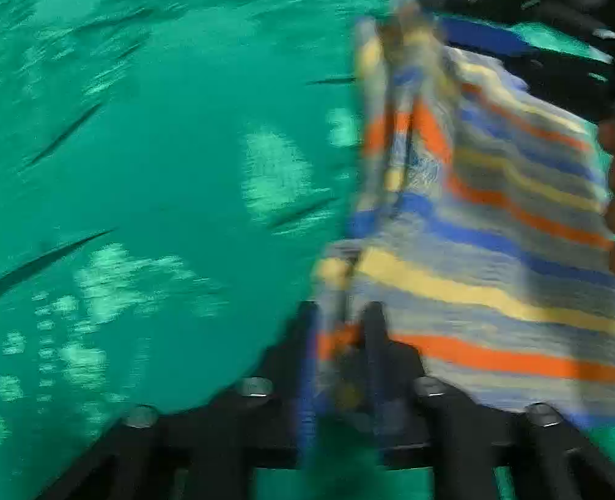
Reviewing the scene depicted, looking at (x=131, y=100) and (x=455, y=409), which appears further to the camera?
(x=131, y=100)

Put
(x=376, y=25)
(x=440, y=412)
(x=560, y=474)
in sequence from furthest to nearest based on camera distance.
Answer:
(x=376, y=25), (x=440, y=412), (x=560, y=474)

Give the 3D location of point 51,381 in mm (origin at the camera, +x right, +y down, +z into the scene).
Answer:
(-78, 41, 90)

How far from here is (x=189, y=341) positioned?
0.11 meters

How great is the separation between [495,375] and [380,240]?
2.66 inches

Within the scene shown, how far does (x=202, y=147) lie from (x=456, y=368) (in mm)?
122

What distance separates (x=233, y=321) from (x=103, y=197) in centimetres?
6.1

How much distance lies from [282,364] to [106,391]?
5.7 centimetres

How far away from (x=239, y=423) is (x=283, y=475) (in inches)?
2.00

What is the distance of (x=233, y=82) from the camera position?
14.9 cm

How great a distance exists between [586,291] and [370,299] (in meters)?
0.12

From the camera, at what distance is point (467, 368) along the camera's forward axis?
0.397 ft

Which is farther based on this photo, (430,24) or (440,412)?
(430,24)

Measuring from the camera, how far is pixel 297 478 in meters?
0.10

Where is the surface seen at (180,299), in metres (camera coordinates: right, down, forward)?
(-0.040, 0.016, 0.112)

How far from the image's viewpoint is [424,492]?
11.2 centimetres

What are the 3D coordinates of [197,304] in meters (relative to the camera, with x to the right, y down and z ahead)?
(-0.035, 0.017, 0.113)

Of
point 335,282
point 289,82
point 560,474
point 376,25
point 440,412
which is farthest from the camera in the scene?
point 376,25

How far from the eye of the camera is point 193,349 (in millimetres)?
108

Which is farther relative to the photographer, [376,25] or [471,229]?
[376,25]

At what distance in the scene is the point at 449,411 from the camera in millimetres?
68

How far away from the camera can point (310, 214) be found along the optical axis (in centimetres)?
14.0

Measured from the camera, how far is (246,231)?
0.423ft
